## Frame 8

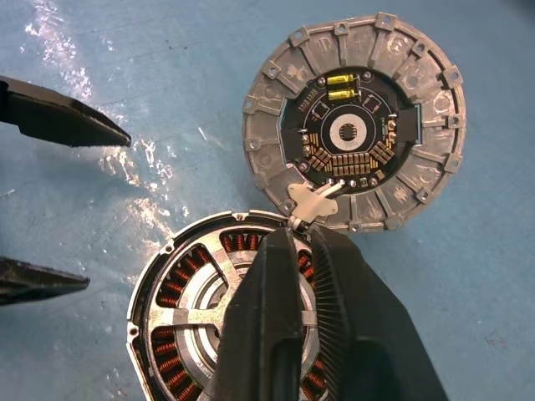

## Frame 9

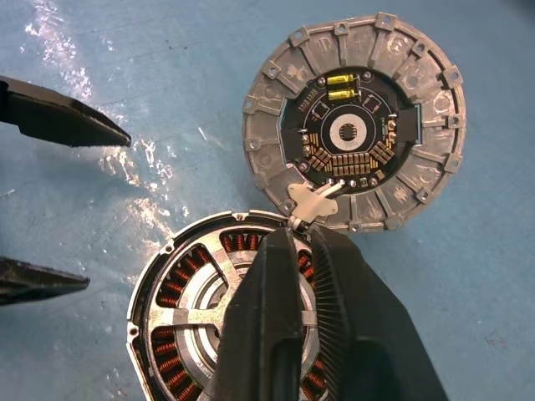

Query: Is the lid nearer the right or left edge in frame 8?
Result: Right
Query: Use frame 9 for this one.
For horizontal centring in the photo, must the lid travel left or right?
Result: Left
